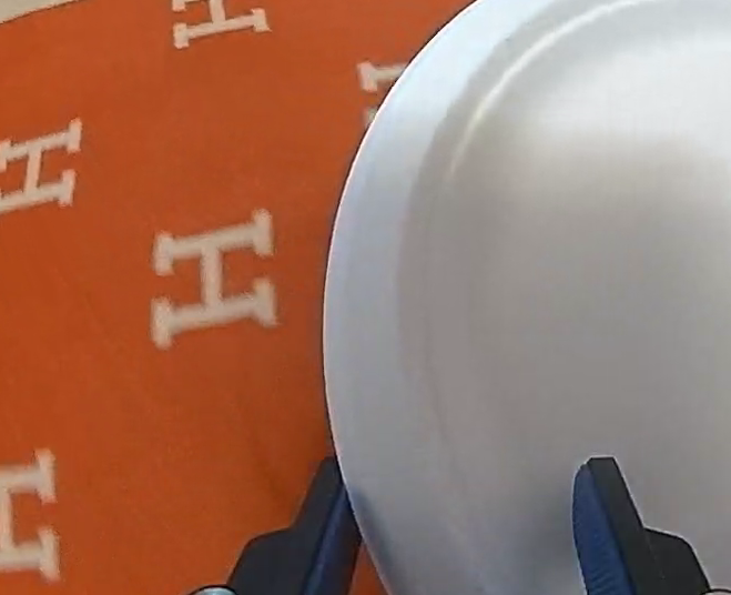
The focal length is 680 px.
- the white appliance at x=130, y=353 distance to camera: Not in the image.
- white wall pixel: Not in view.
